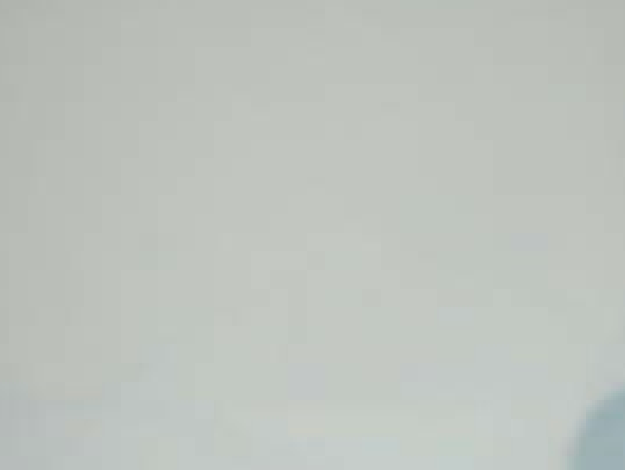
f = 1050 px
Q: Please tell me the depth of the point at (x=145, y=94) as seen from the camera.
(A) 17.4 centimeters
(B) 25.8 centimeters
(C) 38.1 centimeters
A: (C) 38.1 centimeters
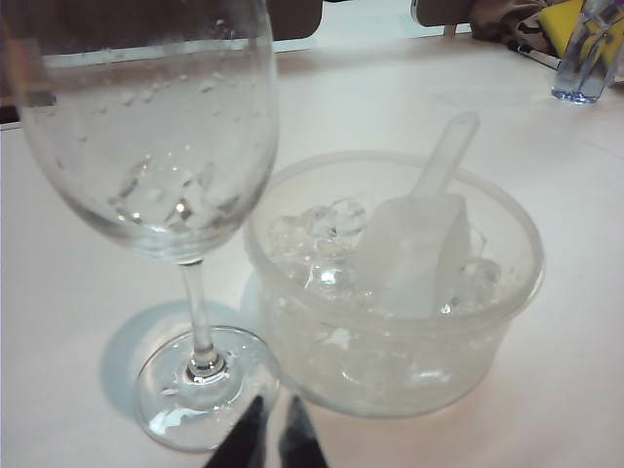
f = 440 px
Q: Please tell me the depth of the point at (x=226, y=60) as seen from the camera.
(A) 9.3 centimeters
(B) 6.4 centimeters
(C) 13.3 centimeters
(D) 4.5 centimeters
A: (C) 13.3 centimeters
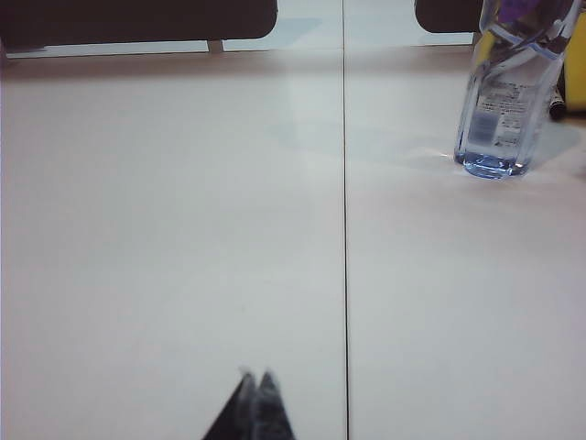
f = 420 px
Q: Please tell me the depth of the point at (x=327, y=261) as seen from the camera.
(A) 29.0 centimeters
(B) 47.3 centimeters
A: (A) 29.0 centimeters
